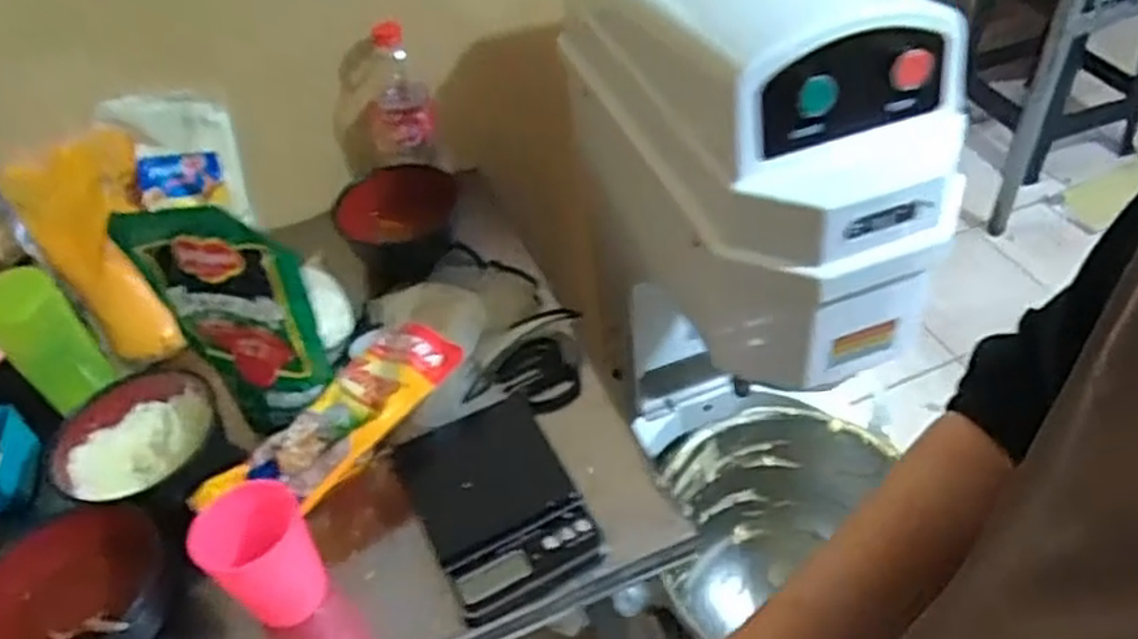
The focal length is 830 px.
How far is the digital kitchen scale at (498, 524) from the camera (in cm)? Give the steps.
Endpoints: (458, 417), (541, 595)
Physical size ≈ 17.1 cm
Size in pixels = √((541 − 458)² + (595 − 417)²) = 196 px
Distance from the camera = focal length × physical size / size in pixels = 830 × 17.1 / 196 = 72.4 cm
